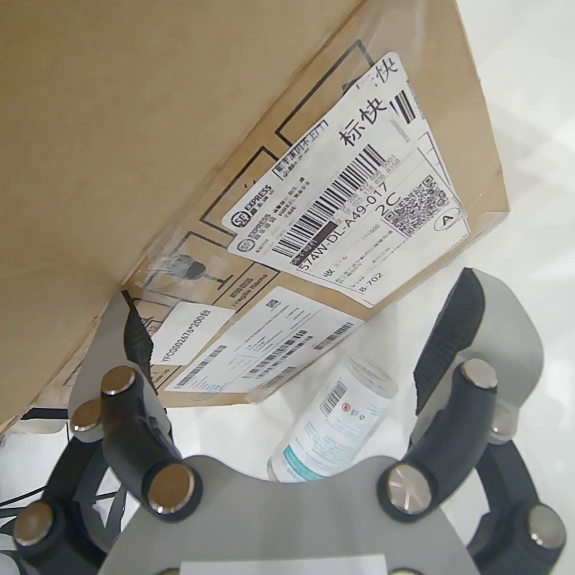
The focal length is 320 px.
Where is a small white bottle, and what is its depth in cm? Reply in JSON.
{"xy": [339, 422], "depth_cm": 19.6}
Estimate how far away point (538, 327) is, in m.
0.160
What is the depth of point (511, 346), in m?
0.077
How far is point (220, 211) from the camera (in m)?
0.107
